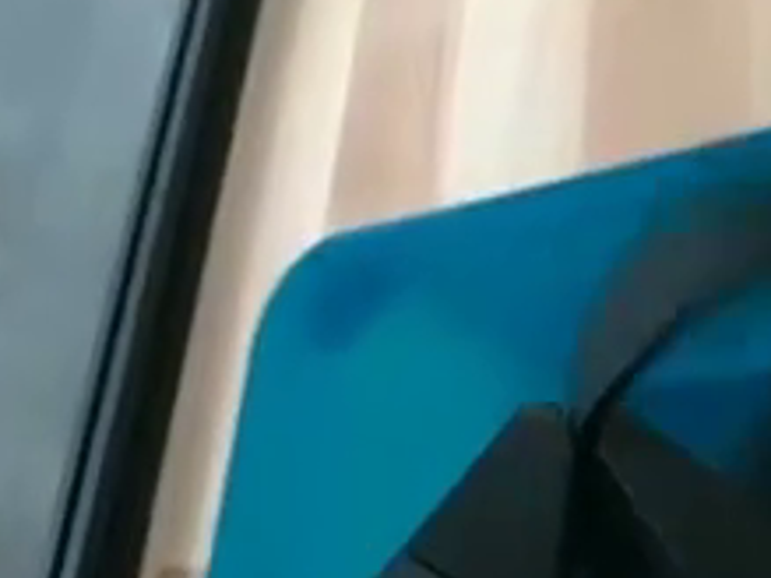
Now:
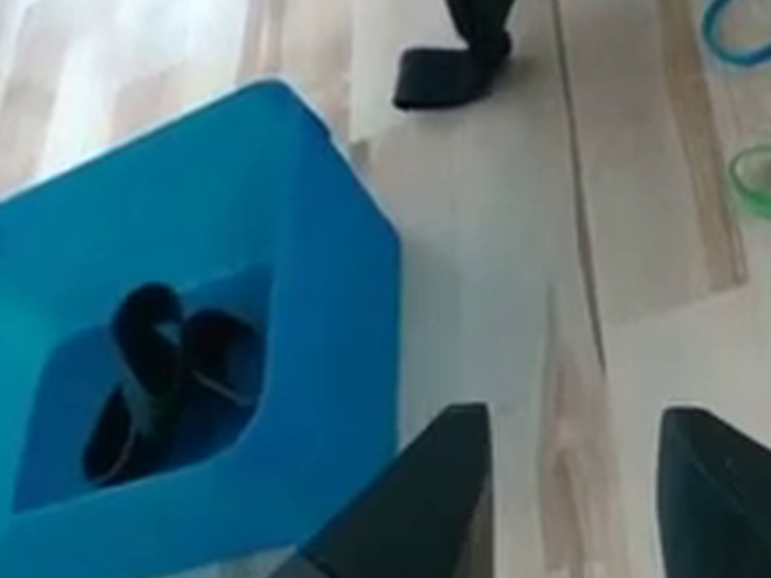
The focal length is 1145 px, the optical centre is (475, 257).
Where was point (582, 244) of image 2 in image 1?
out of view
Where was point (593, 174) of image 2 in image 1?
out of view
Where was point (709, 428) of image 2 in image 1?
on the gripper
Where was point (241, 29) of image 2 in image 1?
out of view
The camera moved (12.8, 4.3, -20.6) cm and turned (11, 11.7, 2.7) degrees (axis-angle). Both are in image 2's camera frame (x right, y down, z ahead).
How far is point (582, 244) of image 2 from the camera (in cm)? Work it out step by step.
Match in image 1: out of view, so can't triangulate
Depth by eye ≈ 33.5 cm
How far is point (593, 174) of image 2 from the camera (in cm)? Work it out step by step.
Match in image 1: out of view, so can't triangulate
Depth by eye ≈ 34.8 cm
